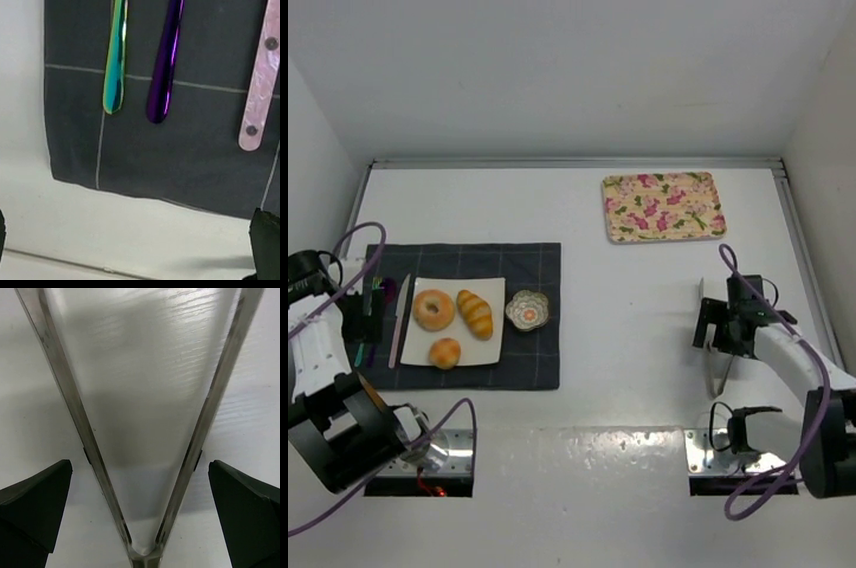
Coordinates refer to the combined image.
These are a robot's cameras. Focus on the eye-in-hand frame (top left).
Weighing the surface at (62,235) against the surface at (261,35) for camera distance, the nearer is the surface at (261,35).
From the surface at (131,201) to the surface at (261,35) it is 12.8 cm.
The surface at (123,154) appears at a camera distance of 25.3 cm.
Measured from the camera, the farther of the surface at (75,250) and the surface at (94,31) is the surface at (75,250).
